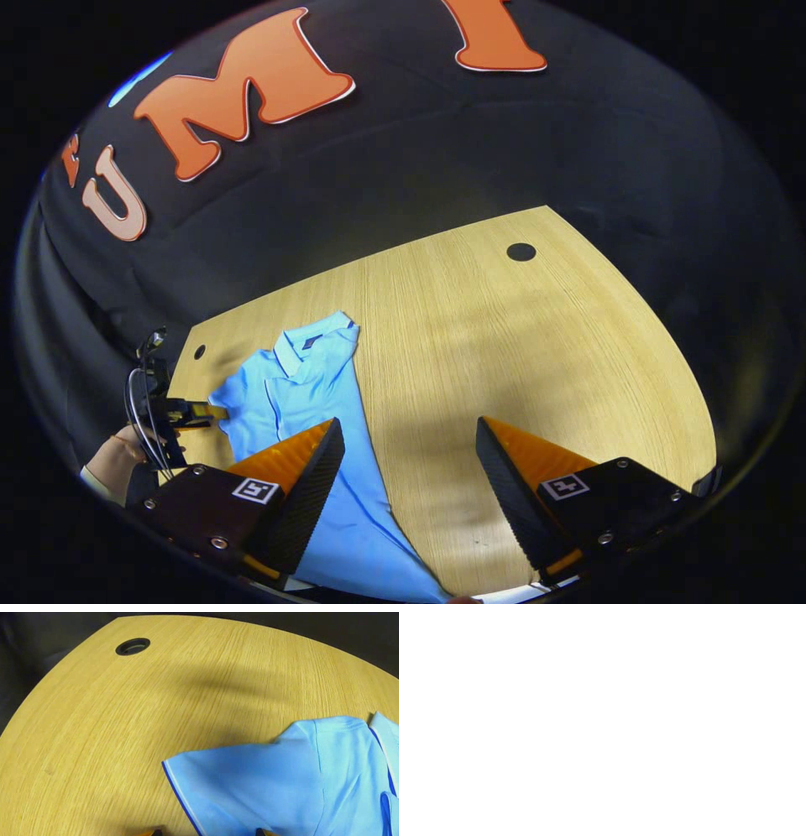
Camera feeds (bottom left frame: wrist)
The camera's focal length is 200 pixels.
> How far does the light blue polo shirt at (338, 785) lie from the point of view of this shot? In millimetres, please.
Somewhere near 145 millimeters.
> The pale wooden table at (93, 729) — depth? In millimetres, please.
About 200 millimeters.
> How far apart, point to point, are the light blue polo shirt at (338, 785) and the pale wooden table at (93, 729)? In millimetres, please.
Roughly 263 millimeters.
